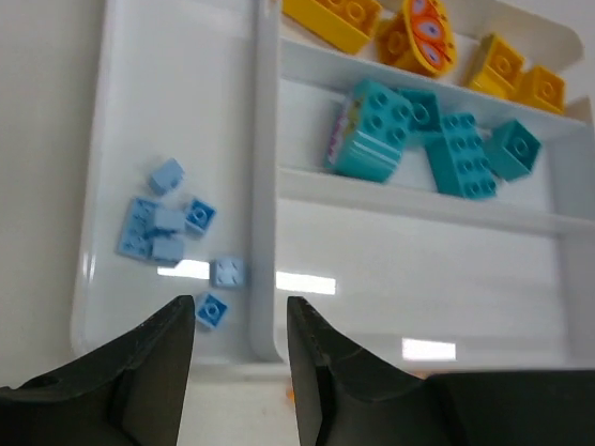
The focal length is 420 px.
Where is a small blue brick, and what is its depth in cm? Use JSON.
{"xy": [168, 175], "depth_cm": 22.0}
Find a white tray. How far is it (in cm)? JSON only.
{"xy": [213, 82], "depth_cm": 25.5}
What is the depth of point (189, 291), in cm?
22.8
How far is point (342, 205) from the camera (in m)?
0.266
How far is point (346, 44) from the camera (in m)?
0.277
